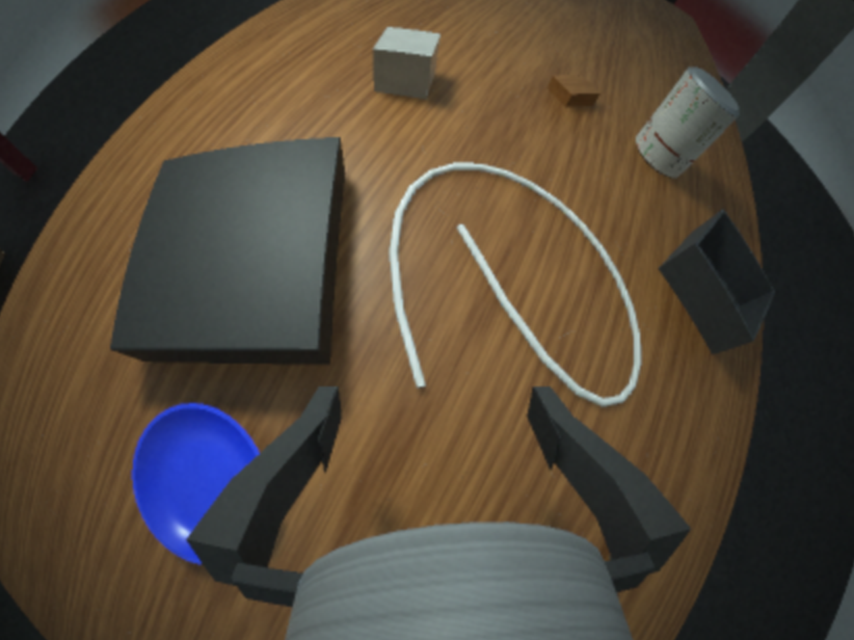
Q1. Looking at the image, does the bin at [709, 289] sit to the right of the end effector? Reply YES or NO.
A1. YES

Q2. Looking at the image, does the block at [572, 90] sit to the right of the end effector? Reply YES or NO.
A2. YES

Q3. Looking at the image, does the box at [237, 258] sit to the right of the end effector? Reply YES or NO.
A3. NO

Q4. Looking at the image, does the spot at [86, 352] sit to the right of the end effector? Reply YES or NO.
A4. NO

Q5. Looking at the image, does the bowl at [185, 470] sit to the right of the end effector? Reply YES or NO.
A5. NO

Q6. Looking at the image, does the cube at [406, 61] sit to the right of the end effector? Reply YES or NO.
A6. NO

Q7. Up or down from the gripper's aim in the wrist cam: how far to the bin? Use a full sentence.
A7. In the gripper's frame, the bin sits relative to its pointing line, up or down, at 1.6 inches up.

